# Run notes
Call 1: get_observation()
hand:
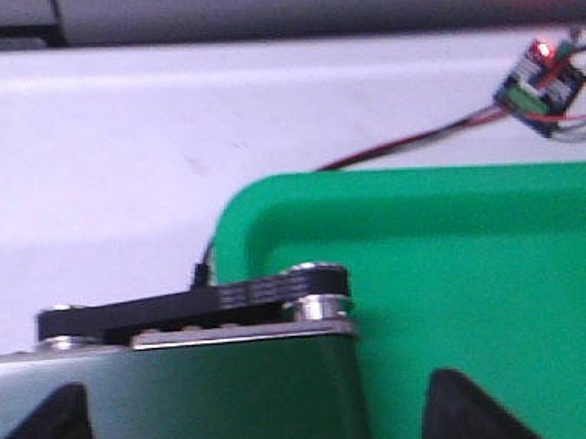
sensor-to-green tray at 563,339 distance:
13.7 inches
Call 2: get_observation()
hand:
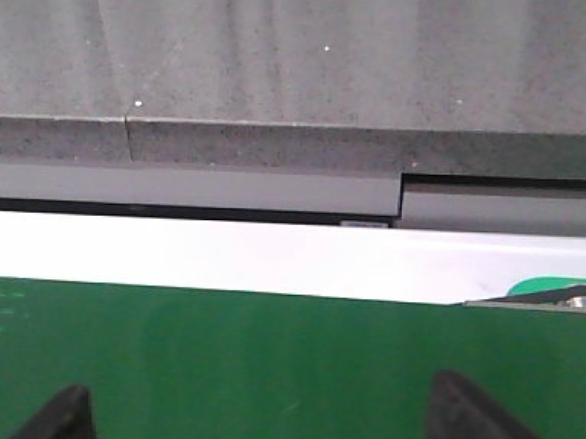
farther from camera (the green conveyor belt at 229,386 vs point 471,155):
point 471,155
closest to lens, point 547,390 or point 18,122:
point 547,390
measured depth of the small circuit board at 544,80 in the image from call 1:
15.9 inches
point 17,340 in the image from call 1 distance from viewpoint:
12.1 inches
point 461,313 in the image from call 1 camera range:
13.7 inches
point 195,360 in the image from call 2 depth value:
15.7 inches
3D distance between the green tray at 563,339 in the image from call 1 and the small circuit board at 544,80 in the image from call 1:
5.6 inches
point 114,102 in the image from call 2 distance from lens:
24.2 inches
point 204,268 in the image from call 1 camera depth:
12.7 inches
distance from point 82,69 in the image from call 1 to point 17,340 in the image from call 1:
5.9 inches
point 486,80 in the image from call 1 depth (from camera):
16.1 inches
